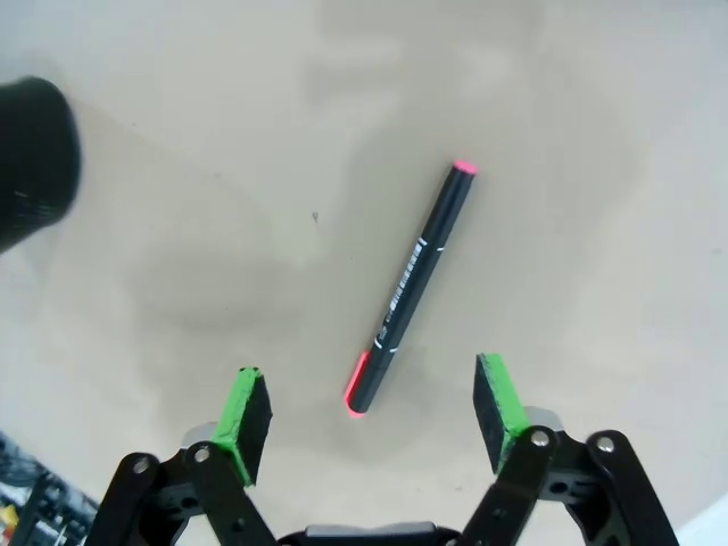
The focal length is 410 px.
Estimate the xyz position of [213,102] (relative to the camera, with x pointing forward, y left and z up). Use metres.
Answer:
(0.142, 0.059, 0.070)

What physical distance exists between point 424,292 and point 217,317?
3.84 inches

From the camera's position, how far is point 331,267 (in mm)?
173

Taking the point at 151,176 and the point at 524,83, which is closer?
the point at 524,83

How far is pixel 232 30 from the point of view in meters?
0.129

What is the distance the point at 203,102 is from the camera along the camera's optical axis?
0.142 metres

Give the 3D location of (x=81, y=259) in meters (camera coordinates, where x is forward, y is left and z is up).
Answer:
(0.179, 0.148, 0.012)

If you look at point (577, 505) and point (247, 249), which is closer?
point (577, 505)

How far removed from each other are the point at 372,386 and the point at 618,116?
161mm

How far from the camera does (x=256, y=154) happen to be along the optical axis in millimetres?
152

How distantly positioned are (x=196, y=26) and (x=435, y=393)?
0.198 meters

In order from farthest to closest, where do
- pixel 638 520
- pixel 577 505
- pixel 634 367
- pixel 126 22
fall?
pixel 634 367
pixel 126 22
pixel 577 505
pixel 638 520

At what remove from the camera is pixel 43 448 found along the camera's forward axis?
0.280m

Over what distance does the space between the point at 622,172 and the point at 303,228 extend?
5.31 inches

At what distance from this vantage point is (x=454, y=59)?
13.1 centimetres

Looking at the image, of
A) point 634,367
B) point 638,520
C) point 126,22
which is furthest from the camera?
point 634,367

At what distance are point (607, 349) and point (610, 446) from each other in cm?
11.8

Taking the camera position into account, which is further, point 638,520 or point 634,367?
point 634,367

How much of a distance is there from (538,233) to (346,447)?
0.512 ft

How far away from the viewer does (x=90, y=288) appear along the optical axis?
18.7 cm

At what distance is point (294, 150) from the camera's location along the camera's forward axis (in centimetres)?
15.1

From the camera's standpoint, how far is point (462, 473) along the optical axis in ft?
0.762

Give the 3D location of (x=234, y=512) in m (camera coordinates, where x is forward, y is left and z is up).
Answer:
(0.072, 0.026, -0.046)
